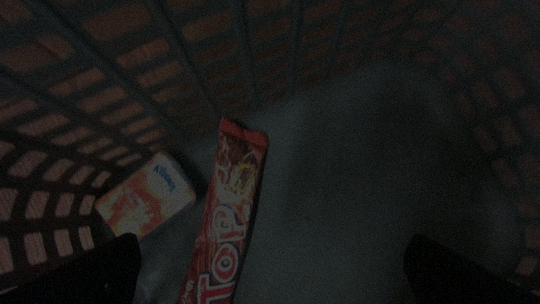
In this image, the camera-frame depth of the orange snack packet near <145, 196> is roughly 232 mm.
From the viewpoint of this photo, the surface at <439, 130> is 276 mm away.
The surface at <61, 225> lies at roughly 212 mm from the camera.
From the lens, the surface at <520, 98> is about 212 mm away.
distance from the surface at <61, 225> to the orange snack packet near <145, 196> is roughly 63 mm
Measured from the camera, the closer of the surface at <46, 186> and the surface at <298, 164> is the surface at <46, 186>.
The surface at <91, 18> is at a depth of 111 mm.
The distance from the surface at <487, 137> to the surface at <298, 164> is 176 mm.
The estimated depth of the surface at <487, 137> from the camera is 249 mm.
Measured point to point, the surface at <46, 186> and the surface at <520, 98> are 363 mm apart.
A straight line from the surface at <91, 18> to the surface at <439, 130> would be 297 mm long.
